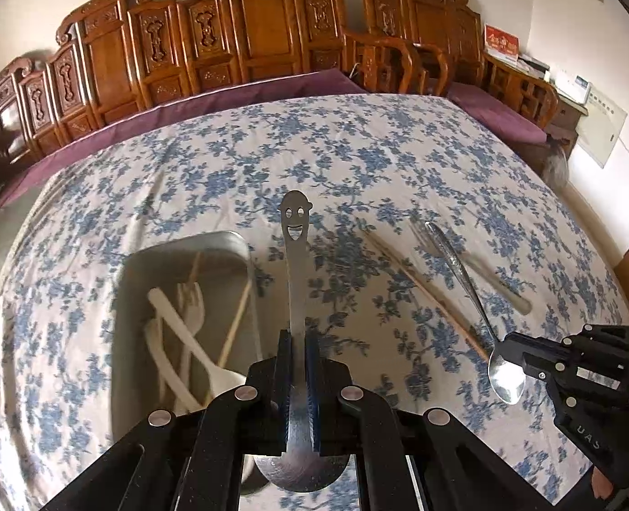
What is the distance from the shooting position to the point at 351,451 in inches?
2.55

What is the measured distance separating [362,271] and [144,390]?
0.768 feet

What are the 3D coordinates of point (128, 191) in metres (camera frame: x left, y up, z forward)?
(0.299, 0.109, 0.372)

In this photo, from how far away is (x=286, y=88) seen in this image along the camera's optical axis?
35.43 inches

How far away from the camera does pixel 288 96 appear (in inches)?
33.34

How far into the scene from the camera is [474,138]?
47.5 centimetres

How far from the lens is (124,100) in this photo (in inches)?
34.60

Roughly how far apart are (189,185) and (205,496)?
1.303 feet

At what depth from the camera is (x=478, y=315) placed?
9.55 inches

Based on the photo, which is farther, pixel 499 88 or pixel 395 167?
pixel 499 88

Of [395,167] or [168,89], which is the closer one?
[395,167]

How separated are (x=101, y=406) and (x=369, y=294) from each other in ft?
0.944

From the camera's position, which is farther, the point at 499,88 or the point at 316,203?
the point at 499,88

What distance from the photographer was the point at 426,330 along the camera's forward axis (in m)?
0.235

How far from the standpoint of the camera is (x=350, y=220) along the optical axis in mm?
319

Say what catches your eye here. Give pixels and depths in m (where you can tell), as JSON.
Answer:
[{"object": "grey bin", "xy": [127, 324], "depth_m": 0.194}, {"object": "smiley-face handle", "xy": [295, 251]}]

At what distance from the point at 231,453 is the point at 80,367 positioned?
0.279 m

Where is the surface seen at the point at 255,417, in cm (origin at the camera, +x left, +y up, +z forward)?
(1.7, -4.7, 7.1)
